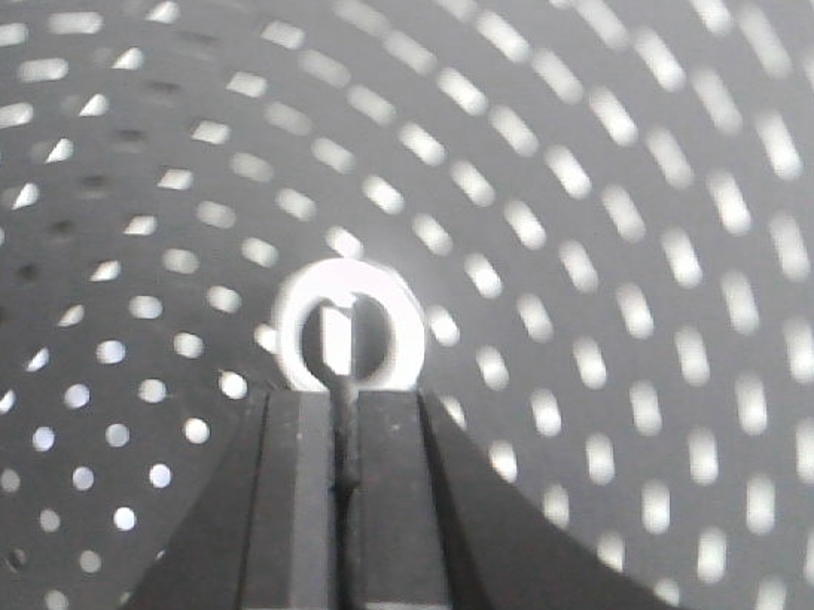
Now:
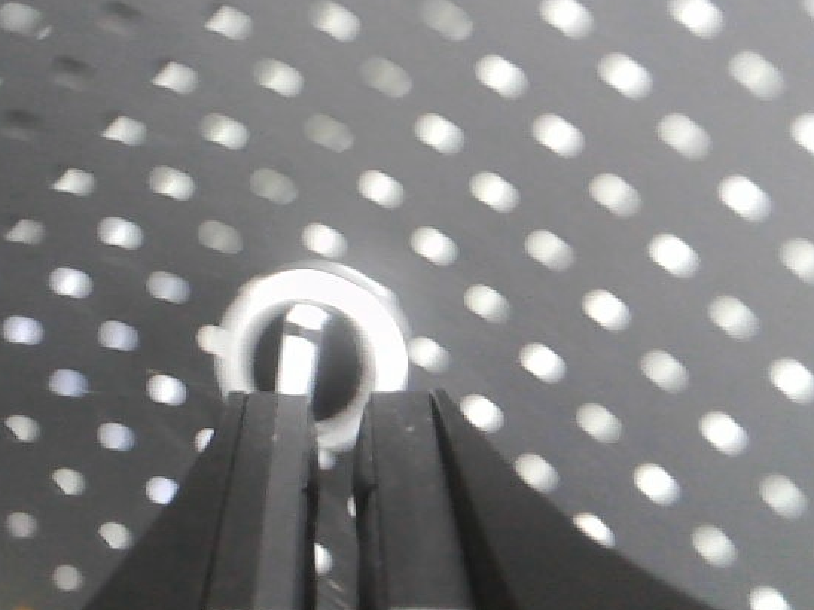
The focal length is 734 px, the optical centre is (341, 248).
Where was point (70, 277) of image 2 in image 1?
[145, 302]
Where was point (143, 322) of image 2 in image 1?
[207, 331]
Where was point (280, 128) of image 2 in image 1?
[298, 161]
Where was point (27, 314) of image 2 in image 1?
[113, 338]
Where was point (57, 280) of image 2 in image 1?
[135, 306]
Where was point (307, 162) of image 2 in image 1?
[322, 185]
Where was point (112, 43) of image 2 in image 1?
[160, 112]
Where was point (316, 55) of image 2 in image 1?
[320, 101]
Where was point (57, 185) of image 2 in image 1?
[126, 229]
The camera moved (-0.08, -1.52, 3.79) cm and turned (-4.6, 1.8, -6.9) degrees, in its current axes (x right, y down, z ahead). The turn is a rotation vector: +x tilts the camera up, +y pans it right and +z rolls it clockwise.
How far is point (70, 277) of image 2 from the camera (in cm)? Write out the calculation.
In image 1: (145, 302)
Lens distortion: small
With the camera's turn undone = (145, 302) rotated by (4.6, -1.8, 6.9) degrees = (119, 218)
Shift in y = 218 - 277 = -59 px
Pixels from centre = 218 - 248 = -30 px
Depth = (focal length × move down - pixels from centre × move ahead) / shift = (734 × (-1.52) - (-30) × 3.79) / (-59) = (-1115.68 - (-113.7)) / (-59) = -1001.98 / (-59) = 17.0 cm
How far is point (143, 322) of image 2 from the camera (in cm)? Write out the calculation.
In image 1: (207, 331)
Lens distortion: small
With the camera's turn undone = (207, 331) rotated by (4.6, -1.8, 6.9) degrees = (178, 254)
Shift in y = 254 - 322 = -68 px
Pixels from centre = 254 - 248 = 6 px
Depth = (focal length × move down - pixels from centre × move ahead) / shift = (734 × (-1.52) - 6 × 3.79) / (-68) = (-1115.68 - 22.74) / (-68) = -1138.42 / (-68) = 16.7 cm
